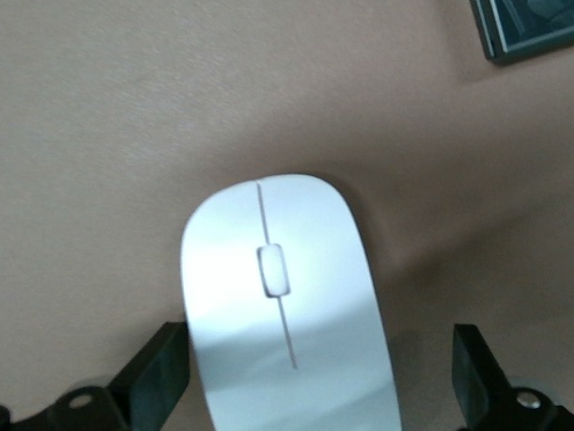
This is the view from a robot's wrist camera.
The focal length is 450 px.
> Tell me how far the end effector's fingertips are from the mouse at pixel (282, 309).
3.9 cm
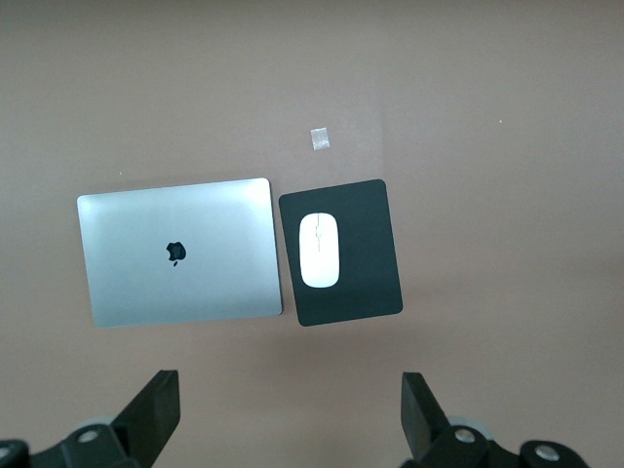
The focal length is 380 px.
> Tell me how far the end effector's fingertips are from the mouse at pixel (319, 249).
40.5 cm
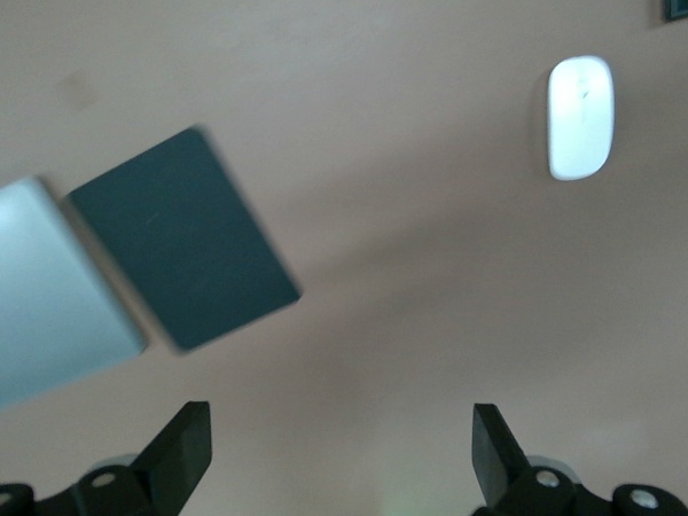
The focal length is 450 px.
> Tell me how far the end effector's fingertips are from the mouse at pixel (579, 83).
38.5 cm
